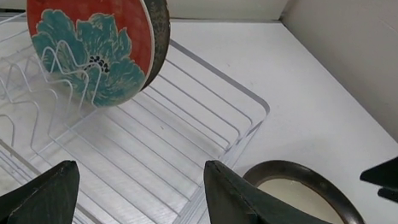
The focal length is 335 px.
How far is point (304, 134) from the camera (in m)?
0.649
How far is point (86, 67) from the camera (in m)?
0.491
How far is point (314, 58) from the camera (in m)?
0.871
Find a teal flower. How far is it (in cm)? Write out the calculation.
Pixel: (90, 23)
Edge pixels: (43, 12), (138, 91)
Apparent size = sqrt((138 - 43)**2 + (91 - 12)**2) = 124 px
True size ~ 18.2 cm
Depth = focal length * true size / apparent size = 335 * 18.2 / 124 = 49.2 cm
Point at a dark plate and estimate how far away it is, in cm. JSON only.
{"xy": [153, 4], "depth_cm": 41.0}
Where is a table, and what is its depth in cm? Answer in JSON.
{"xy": [303, 82], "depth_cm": 77.5}
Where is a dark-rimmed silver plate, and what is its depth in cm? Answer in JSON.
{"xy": [309, 191], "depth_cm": 52.8}
